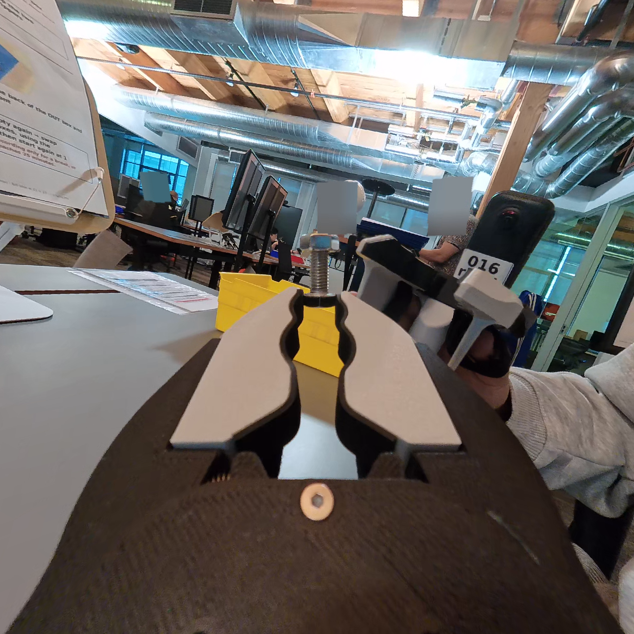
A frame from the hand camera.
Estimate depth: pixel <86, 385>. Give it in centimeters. approx. 26.7 cm
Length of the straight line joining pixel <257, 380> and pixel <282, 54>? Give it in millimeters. approx. 3465 mm
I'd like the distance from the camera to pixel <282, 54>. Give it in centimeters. approx. 252.5 cm
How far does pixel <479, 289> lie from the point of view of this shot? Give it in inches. approx. 4.3 in
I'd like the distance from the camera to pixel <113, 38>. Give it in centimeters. approx. 320.6 cm
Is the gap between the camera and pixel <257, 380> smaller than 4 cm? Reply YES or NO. NO
